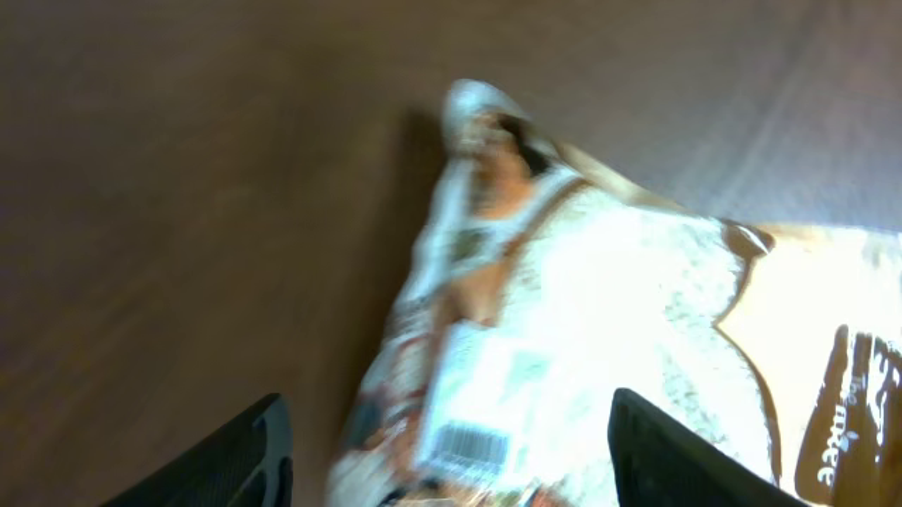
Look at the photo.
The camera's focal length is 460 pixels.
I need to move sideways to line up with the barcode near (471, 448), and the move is 7mm to the right.
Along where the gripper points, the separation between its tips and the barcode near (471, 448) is 34mm.
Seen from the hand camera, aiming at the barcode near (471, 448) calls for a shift down.
